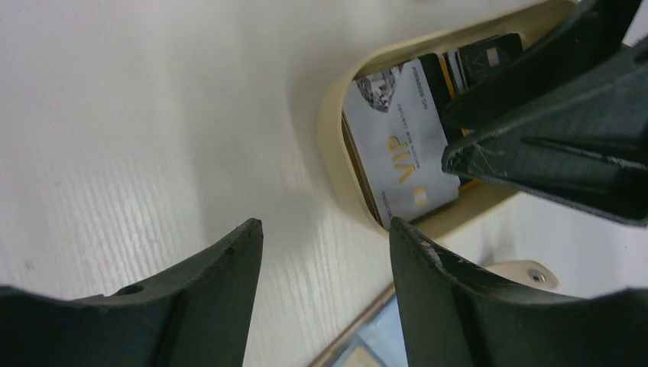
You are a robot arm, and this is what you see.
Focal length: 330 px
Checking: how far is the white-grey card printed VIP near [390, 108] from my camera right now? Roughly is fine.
Along the camera's viewing axis, the white-grey card printed VIP near [390, 108] is 18 cm out.
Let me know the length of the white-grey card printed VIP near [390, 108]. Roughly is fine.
The maximum extent of the white-grey card printed VIP near [390, 108] is roughly 9 cm.
